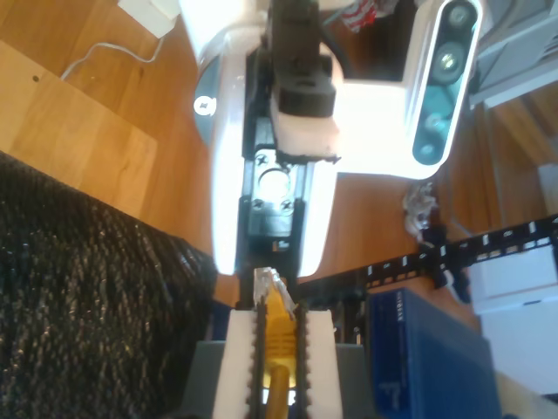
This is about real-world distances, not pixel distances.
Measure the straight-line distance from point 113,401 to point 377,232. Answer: That's roughly 2.19 meters.
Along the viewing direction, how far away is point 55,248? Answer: Somewhere near 0.51 meters.
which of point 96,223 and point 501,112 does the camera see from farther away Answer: It would be point 501,112.
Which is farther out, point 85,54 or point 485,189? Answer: It's point 485,189.
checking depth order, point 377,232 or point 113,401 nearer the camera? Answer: Point 113,401, by the look of it.
